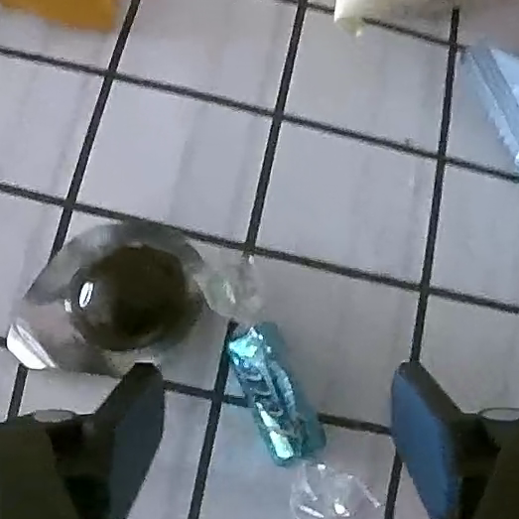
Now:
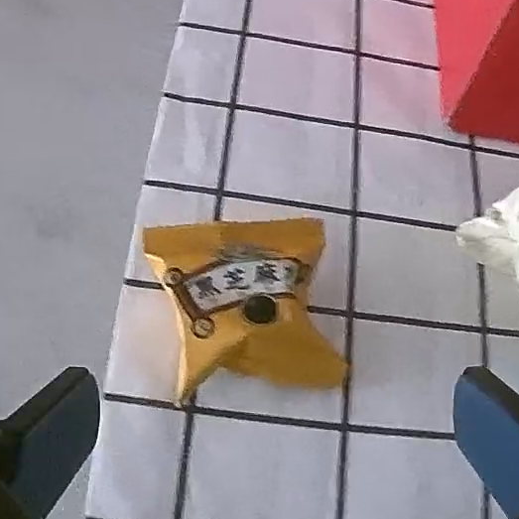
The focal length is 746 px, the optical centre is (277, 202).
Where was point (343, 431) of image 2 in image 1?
[109, 79]
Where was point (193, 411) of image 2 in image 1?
out of view
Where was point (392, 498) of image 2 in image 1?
[147, 158]
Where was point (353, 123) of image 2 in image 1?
out of view
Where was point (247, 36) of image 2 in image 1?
out of view
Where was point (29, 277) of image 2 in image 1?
out of view
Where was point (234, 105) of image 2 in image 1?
out of view
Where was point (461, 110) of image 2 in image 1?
out of view
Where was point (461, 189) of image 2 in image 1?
out of view
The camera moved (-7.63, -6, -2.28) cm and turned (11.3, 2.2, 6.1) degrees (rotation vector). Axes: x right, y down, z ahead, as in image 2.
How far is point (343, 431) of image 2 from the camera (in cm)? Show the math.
Match in image 1: (109, 79)
Lens distortion: too large to triangulate
Depth by eye ≈ 22.4 cm
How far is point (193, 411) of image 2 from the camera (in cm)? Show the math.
Match in image 1: out of view, so can't triangulate
Depth by eye ≈ 22.0 cm
